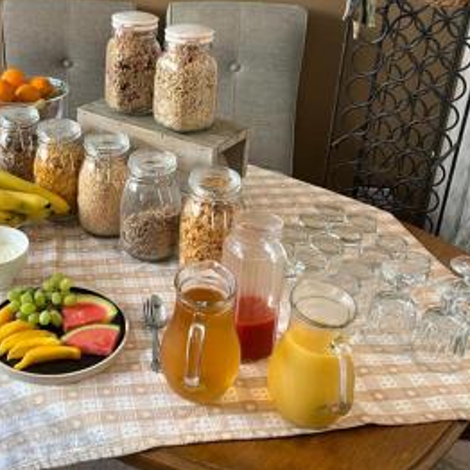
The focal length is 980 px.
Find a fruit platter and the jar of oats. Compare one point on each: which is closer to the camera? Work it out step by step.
Fruit platter: pixel (54, 332), depth ≈ 158.9 cm
Jar of oats: pixel (151, 207), depth ≈ 176.8 cm
Comparison: 158.9 < 176.8
Closer to the camera: fruit platter
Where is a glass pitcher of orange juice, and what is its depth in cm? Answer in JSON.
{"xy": [314, 357], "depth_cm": 139.9}
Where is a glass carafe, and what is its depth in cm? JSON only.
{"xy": [257, 280], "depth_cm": 159.4}
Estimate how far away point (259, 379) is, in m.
1.533
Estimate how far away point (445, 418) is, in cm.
147.6
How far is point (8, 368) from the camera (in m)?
1.523
